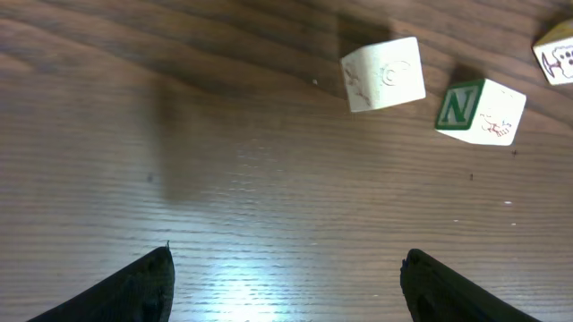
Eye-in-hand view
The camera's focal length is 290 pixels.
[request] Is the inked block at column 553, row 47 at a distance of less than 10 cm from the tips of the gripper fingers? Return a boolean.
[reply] False
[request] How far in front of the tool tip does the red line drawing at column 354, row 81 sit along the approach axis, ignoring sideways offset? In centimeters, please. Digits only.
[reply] 8.6
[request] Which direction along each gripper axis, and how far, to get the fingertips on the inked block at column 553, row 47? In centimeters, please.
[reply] right 16.8, then up 5.7, then forward 12.5
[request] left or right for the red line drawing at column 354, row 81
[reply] right
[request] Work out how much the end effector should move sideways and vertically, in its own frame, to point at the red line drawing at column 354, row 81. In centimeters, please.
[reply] right 3.6, then up 4.3
